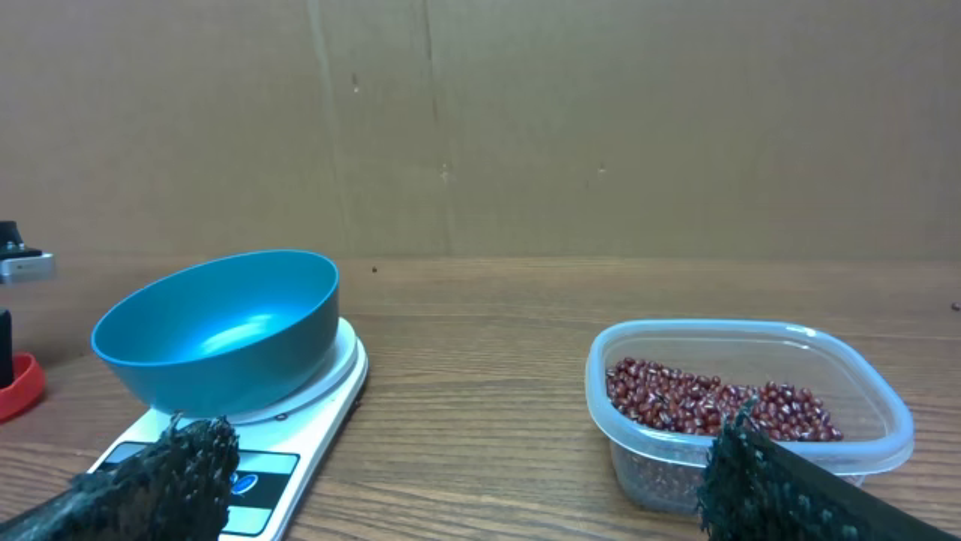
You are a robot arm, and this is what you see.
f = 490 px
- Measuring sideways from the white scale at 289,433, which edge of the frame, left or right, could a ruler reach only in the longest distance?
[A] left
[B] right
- [B]
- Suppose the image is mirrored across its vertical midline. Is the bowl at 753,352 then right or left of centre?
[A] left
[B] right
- [A]
